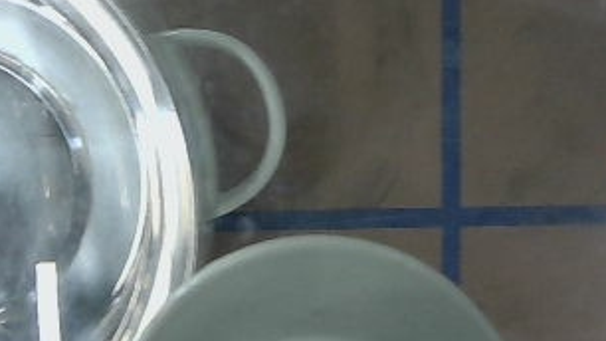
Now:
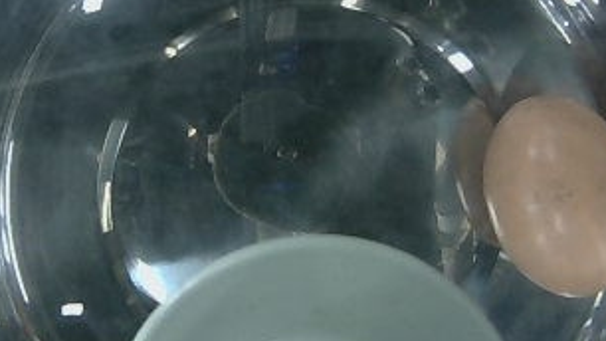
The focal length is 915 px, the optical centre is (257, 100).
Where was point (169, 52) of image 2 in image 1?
out of view
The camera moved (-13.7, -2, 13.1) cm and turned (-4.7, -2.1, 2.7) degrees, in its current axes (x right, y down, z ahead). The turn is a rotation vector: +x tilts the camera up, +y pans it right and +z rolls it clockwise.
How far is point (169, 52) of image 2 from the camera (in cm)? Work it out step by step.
Match in image 1: out of view, so can't triangulate
Estimated depth ≈ 27.7 cm
